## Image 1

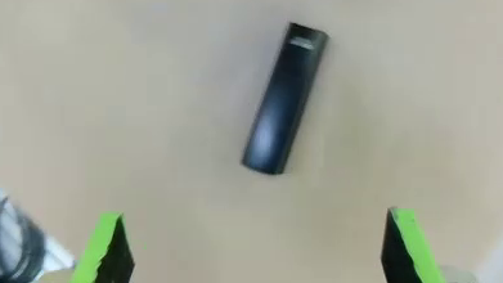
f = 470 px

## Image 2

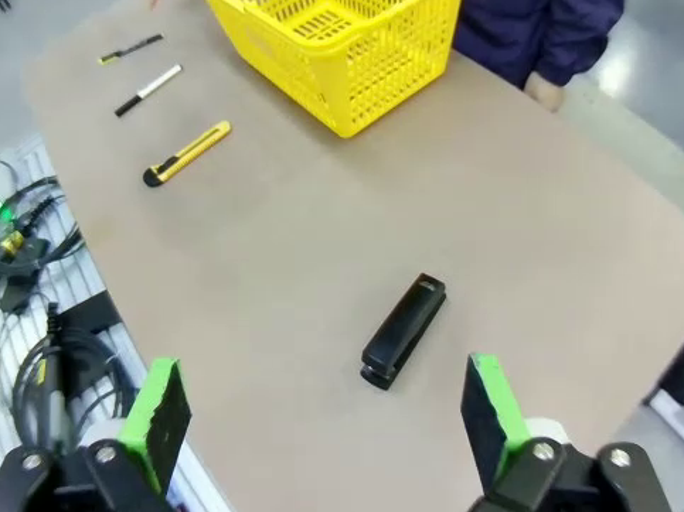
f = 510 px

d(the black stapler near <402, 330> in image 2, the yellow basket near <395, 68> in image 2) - 31.8 centimetres
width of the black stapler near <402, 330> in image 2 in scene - 3.8 centimetres
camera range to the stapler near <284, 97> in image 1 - 33.1 centimetres
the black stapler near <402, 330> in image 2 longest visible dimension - 12.0 centimetres
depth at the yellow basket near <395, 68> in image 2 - 60.8 centimetres
